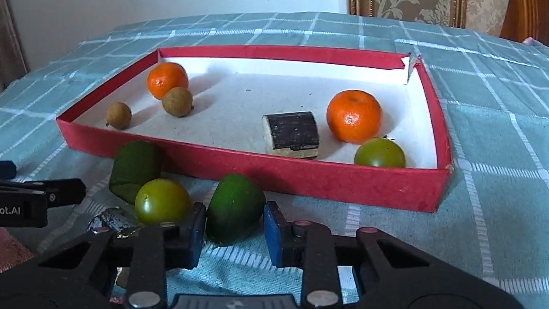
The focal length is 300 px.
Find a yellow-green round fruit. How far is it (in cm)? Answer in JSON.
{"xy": [162, 202], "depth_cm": 15.7}
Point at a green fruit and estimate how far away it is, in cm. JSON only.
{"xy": [235, 212], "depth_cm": 13.4}
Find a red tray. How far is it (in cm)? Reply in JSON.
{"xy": [318, 182], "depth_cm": 17.1}
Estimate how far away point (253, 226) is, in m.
0.14
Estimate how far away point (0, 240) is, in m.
0.16
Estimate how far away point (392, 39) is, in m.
0.43
